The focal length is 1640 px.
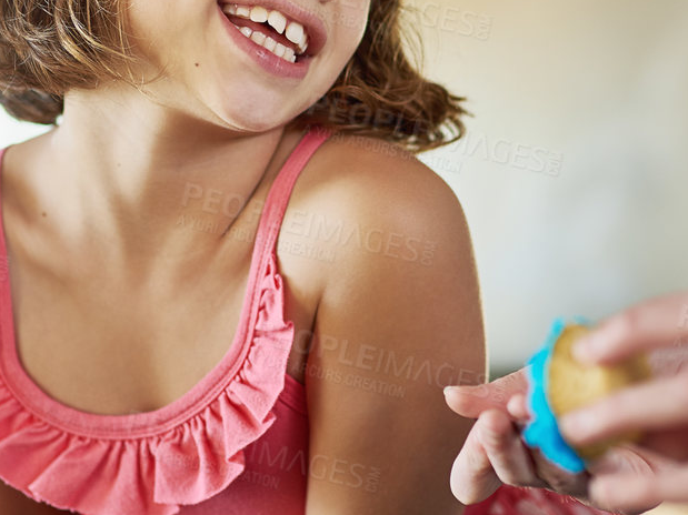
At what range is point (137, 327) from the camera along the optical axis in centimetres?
115

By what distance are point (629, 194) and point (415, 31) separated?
173 centimetres

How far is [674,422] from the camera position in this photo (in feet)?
2.08

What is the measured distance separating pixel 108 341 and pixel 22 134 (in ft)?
8.48

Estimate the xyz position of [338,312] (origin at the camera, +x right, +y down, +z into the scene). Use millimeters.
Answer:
(-4, 36, 1070)

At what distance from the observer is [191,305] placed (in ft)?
3.75

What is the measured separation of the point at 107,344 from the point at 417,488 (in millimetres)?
252

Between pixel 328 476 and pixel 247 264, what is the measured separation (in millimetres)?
166

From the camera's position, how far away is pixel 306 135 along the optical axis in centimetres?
118

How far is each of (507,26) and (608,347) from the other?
2.61m

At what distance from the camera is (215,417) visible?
3.56 ft

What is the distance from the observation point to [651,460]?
0.73 m

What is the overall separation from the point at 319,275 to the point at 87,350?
194mm

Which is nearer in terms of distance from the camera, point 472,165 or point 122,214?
point 122,214

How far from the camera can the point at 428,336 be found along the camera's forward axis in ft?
3.50

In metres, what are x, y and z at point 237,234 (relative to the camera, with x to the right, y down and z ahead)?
(-0.07, -0.02, 1.14)

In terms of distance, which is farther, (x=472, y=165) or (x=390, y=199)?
(x=472, y=165)

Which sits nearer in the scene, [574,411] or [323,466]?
[574,411]

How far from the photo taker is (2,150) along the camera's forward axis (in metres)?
1.25

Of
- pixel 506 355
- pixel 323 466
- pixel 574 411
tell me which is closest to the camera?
pixel 574 411

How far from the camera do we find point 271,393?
41.6 inches

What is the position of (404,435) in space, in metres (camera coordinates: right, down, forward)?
(0.04, 0.11, 1.05)

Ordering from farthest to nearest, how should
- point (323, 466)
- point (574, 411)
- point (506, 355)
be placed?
point (506, 355)
point (323, 466)
point (574, 411)
